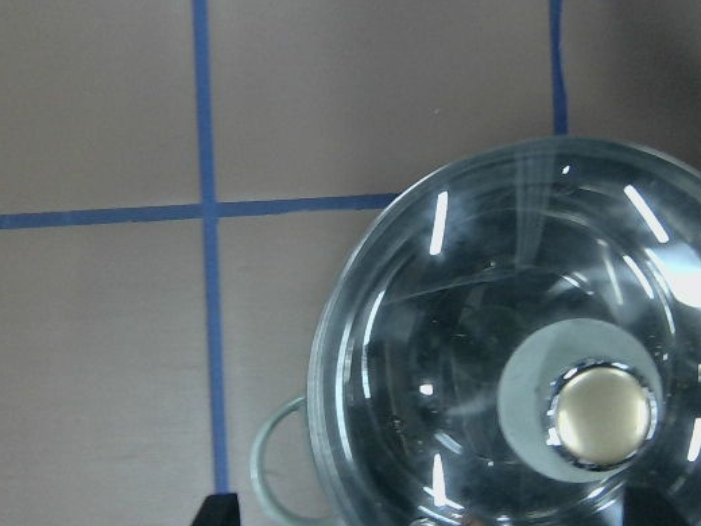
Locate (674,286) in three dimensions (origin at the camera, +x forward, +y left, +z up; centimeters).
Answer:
(33.4, -17.8, -1.3)

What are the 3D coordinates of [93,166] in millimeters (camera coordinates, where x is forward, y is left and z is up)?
(440, 176, 66)

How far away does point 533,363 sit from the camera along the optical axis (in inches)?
10.31

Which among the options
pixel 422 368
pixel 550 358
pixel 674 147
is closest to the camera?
pixel 550 358

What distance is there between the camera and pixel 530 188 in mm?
321

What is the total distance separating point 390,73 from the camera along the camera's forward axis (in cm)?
43.1

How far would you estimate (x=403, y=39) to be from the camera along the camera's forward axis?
1.412 feet

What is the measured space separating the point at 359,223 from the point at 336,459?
0.180m

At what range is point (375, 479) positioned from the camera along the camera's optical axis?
12.40 inches

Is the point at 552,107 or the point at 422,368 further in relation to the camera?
the point at 552,107

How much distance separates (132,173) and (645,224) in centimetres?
32.9

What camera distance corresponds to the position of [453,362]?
379mm

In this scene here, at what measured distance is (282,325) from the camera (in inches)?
17.05

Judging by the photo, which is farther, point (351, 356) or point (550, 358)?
point (351, 356)

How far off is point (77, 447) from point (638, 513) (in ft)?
1.325

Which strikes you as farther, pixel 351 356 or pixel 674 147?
pixel 674 147

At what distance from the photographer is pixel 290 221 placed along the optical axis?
0.434m

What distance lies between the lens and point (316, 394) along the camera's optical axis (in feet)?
0.995

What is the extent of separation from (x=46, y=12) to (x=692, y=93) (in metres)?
0.448

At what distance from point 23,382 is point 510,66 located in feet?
1.314

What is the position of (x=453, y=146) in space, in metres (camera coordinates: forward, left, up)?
(0.428, -0.071, 0.080)

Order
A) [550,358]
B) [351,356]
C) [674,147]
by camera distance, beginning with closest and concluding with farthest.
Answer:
[550,358] → [351,356] → [674,147]

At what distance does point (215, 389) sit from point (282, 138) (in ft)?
0.589
